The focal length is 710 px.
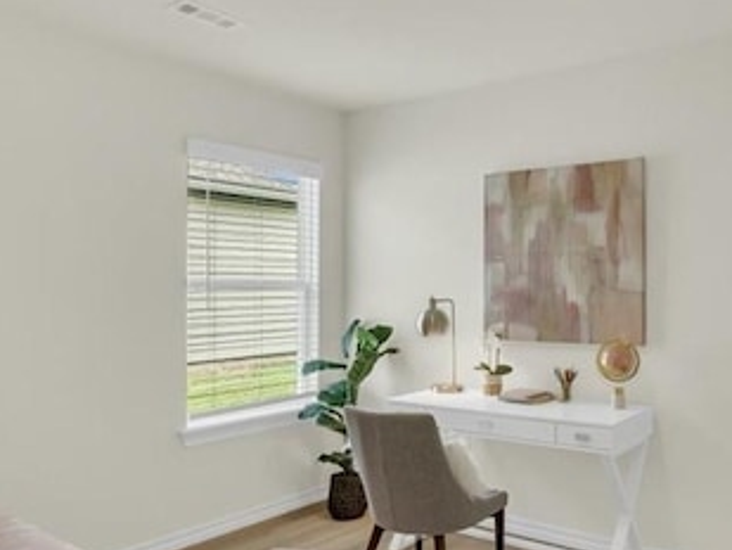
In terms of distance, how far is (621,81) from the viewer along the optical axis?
3.31m

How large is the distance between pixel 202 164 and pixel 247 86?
0.52 m

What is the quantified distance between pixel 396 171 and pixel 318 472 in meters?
1.89

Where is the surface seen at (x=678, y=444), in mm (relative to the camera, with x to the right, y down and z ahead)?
(1440, 783, 3090)

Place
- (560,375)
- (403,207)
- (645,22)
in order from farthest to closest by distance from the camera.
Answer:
(403,207)
(560,375)
(645,22)

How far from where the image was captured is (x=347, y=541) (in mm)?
3716

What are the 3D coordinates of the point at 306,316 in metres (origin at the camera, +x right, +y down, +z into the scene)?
(-0.33, 0.25, 4.47)

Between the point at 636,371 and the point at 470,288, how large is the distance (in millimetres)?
1099

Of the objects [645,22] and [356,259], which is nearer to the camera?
[645,22]

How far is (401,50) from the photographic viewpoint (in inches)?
133

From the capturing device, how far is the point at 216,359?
13.2ft

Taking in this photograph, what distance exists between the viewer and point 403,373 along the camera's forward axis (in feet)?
14.1

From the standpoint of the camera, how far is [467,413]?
3.33 m

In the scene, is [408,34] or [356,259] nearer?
[408,34]

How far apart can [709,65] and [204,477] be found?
322cm

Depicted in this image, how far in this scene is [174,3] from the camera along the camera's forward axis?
9.80 ft

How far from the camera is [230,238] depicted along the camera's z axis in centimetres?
409

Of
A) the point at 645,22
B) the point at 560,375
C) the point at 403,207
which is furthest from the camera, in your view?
the point at 403,207

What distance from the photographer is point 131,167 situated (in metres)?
3.63

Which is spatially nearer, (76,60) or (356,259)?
(76,60)

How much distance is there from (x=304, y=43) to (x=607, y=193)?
1582mm

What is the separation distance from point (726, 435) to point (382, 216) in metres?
2.34

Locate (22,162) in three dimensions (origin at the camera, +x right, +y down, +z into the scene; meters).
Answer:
(-1.40, -0.47, 3.29)
